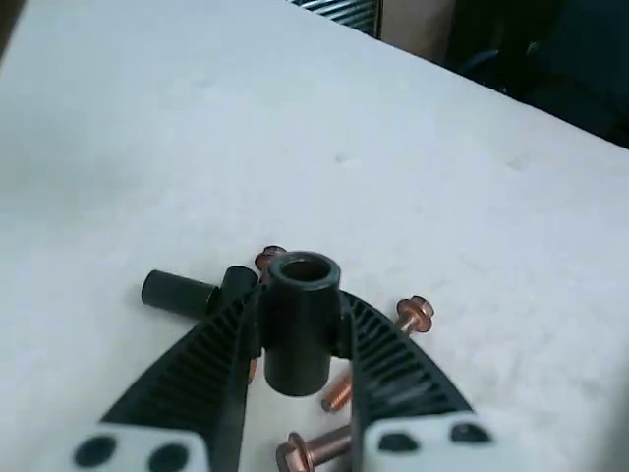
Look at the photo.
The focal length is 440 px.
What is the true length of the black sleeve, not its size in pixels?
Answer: 4.4 centimeters
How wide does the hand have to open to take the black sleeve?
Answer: 2.4 centimeters
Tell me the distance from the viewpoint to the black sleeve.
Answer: 12.4 centimeters
